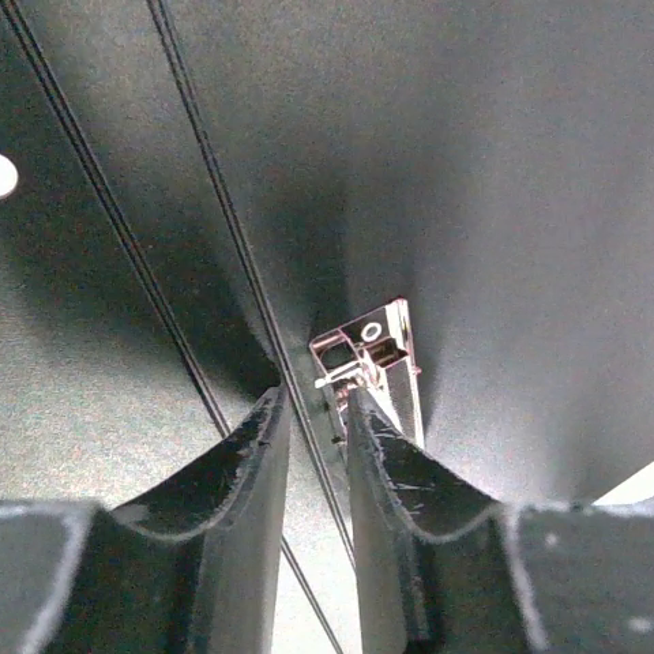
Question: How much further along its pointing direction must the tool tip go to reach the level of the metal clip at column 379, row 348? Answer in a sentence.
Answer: The fingertips would draw level with the metal clip at column 379, row 348 after a forward move of 15mm.

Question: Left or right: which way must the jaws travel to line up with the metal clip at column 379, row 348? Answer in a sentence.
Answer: Relative to the gripper, the metal clip at column 379, row 348 is on the right.

